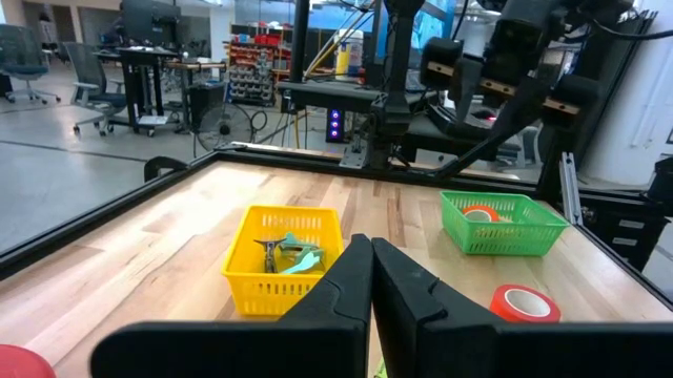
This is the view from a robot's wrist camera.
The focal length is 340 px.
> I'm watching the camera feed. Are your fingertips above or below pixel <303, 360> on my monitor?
above
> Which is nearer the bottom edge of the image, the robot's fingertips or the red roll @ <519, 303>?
the red roll @ <519, 303>
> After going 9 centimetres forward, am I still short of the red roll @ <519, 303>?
yes
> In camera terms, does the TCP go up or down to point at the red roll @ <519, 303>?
down
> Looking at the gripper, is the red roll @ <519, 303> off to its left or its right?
right
